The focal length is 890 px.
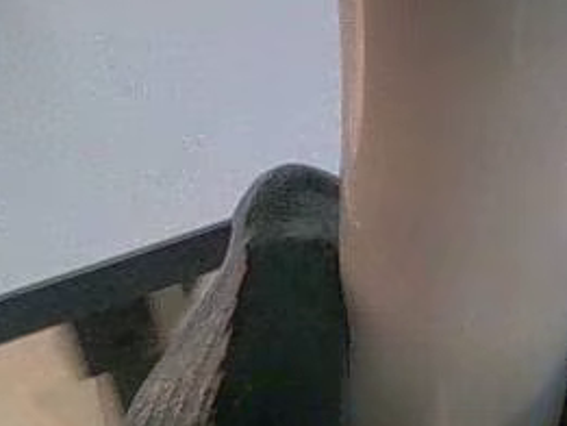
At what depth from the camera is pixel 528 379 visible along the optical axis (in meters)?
0.067

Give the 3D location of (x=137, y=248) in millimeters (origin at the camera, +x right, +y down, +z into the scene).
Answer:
(-40, 10, 248)

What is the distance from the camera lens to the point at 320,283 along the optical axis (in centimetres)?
6.5

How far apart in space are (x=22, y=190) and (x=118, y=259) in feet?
0.179

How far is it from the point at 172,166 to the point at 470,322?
22.3 cm

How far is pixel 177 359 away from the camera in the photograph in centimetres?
6.4

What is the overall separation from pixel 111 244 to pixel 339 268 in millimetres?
191

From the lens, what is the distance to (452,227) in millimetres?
60

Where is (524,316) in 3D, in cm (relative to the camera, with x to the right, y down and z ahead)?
(1.7, 0.7, 6.3)

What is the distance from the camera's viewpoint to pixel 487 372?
0.066m

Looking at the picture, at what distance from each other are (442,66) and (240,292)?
0.072 feet

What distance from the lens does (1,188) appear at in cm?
28.6

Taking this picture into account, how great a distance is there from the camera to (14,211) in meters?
0.274

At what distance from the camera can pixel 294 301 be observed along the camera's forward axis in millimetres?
64

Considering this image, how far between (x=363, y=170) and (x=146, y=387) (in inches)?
0.86

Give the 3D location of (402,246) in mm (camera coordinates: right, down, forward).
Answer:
(8, 2, 63)

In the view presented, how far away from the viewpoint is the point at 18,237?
263 millimetres
